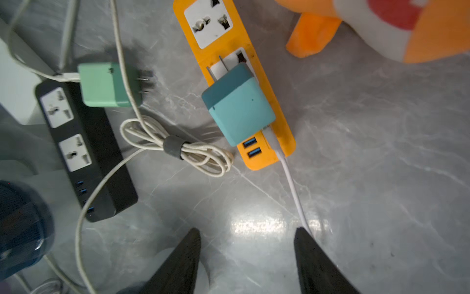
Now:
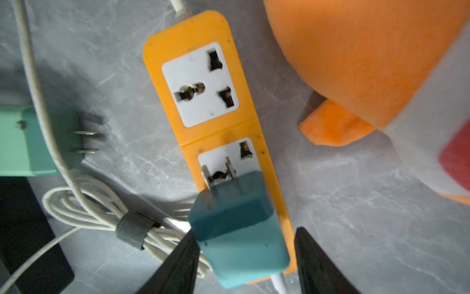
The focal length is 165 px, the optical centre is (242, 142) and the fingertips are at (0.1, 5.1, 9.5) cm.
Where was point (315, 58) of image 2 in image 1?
out of view
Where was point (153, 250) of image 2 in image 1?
[188, 157]
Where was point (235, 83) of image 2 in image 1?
[228, 10]
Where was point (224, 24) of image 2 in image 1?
out of view
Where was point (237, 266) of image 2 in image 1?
[236, 121]
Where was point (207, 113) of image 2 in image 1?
[213, 36]
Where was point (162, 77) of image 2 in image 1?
[184, 19]
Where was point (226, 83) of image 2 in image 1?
[223, 12]
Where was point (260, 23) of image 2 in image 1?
out of view
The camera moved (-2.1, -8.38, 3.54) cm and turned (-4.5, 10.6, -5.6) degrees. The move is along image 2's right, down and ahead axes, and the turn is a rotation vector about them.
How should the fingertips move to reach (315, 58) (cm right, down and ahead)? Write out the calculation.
In image 1: out of view, so can't triangulate
Estimated depth ≈ 7.9 cm
Right of the camera ≈ 3.5 cm
Down from the camera ≈ -3.8 cm
From the fingertips = (right, down, depth) - fingertips = (3.5, -3.8, 7.9) - (0.1, 5.1, 9.5) = (3.4, -8.9, -1.6) cm
Between the fingers? no
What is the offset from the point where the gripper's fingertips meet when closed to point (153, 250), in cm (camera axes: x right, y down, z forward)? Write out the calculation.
In image 1: (188, 157)
Lens distortion: small
Without the rotation = (188, 157) rotated by (4.5, -10.6, 5.6) degrees = (151, 137)
Parallax in y = 137 - 250 = -113 px
Pixels from centre = 137 - 142 = -5 px
Depth = (focal length · move down - pixels from centre · move ahead) / parallax = (165 · (-8.38) - (-5) · 3.54) / (-113) = (-1382.7 - (-17.7)) / (-113) = -1365 / (-113) = 12.1 cm
Right of the camera ≈ -6.6 cm
Down from the camera ≈ 7.4 cm
From the fingertips = (right, down, depth) - fingertips = (-6.6, 7.4, 12.1) - (0.1, 5.1, 9.5) = (-6.7, 2.3, 2.6) cm
Between the fingers? no
